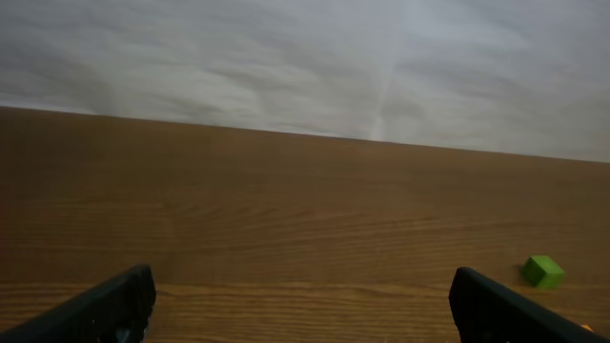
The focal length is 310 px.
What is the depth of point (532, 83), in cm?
64.2
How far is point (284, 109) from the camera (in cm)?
62.2
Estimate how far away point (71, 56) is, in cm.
52.6
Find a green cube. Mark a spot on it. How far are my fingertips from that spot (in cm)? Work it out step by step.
Where the fingertips would meet: pixel (299, 286), depth: about 9.7 cm
Green cube: pixel (543, 272), depth: about 35.3 cm
Ahead = object depth - fingertip depth = 35.3 - 9.7 = 25.6 cm
Right of the fingertips: about 28.2 cm
Down from the fingertips: about 7.9 cm
Total distance = sqrt(ahead^2 + right^2 + down^2) = sqrt(25.6^2 + 28.2^2 + 7.9^2) = 38.9 cm
